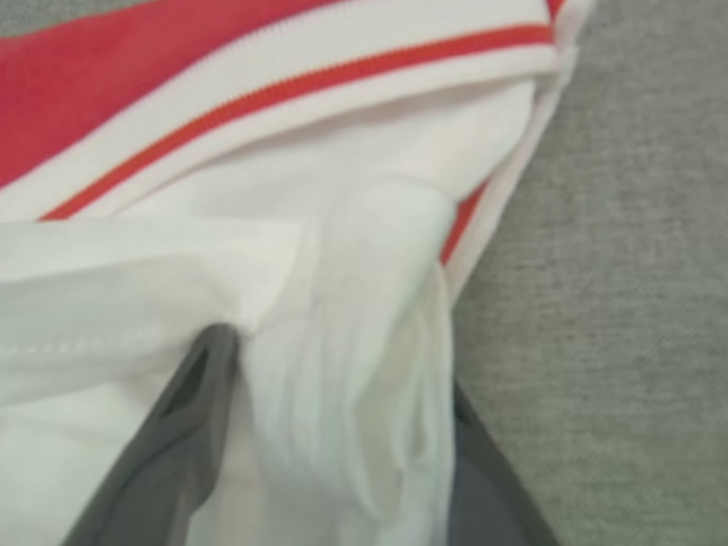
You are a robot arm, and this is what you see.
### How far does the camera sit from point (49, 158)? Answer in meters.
0.105 metres

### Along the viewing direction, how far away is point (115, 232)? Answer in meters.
0.097 metres

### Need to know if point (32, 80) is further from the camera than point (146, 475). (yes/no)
yes

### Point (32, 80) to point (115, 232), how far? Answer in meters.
0.043 metres

